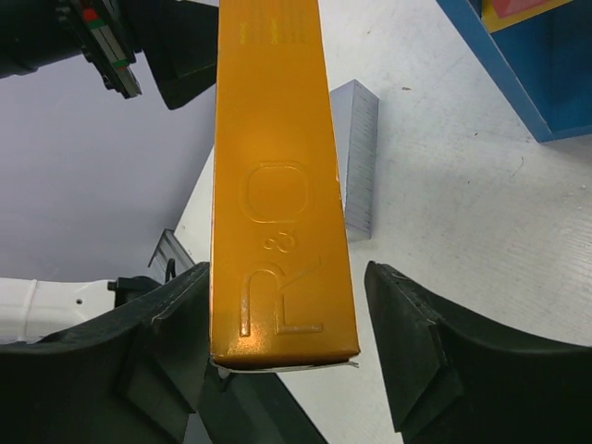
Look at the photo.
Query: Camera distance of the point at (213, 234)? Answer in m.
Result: 0.107
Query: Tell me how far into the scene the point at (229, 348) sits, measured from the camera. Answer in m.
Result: 0.094
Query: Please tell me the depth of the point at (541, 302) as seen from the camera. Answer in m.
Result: 0.247
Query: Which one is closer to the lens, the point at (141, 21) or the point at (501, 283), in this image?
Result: point at (141, 21)
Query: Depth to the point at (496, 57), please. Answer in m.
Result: 0.202
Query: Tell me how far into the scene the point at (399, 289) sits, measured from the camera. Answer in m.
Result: 0.113
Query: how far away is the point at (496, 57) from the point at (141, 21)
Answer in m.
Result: 0.200
